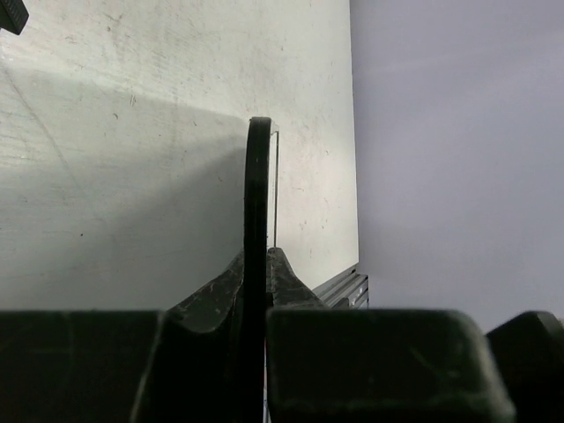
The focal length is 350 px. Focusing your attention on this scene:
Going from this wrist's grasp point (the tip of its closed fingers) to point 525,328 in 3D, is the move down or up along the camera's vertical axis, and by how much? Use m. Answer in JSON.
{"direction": "down", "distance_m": 0.023}

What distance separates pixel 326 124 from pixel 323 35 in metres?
0.162

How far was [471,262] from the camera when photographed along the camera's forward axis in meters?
0.764

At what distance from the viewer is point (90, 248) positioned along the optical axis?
207 mm

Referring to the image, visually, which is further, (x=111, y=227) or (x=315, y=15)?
(x=315, y=15)

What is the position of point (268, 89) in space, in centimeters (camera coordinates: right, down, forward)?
(-0.9, -15.4, 42.4)

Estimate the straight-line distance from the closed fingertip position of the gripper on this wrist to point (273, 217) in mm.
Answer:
276

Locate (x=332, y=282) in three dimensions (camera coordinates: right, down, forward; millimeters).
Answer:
(108, 128, 656)

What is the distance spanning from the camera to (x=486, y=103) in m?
0.738

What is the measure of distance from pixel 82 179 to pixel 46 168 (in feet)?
0.070

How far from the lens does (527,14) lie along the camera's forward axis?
70.4 cm

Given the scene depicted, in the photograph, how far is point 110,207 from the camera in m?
0.220

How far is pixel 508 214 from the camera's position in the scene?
728 millimetres

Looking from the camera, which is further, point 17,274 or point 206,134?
point 206,134

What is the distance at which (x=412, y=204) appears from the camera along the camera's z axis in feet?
2.654

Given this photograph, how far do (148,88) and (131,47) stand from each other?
0.093ft

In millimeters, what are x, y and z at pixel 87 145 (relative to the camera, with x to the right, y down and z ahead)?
(-113, -42, 207)

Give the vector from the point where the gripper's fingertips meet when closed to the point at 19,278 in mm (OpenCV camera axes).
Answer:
(-123, 15, 22)

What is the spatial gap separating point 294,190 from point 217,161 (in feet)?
0.602

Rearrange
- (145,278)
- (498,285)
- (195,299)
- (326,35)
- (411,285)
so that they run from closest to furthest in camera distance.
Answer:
(195,299), (145,278), (326,35), (498,285), (411,285)

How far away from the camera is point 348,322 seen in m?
0.034

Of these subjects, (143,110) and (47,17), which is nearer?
(47,17)

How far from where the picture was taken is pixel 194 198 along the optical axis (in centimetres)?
29.5

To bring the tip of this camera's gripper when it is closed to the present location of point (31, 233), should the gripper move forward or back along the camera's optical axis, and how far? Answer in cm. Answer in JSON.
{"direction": "forward", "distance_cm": 2.7}

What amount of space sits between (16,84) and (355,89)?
2.596 feet

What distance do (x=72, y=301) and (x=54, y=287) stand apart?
1.4 centimetres

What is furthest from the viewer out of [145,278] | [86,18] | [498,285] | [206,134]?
[498,285]
